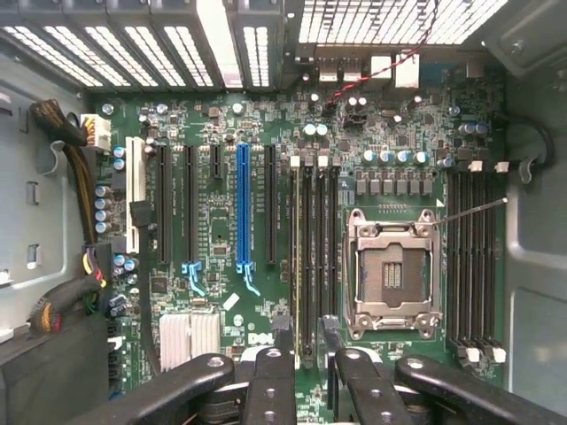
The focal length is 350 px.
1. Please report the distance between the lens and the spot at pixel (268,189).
Roughly 0.27 m from the viewpoint.
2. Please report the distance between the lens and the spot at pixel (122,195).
Roughly 0.27 m from the viewpoint.
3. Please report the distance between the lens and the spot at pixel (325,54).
Roughly 0.25 m from the viewpoint.
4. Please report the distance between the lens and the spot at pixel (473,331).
Roughly 0.27 m from the viewpoint.
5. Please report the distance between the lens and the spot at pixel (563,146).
Roughly 0.23 m from the viewpoint.
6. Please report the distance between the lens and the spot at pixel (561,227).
Roughly 0.23 m from the viewpoint.
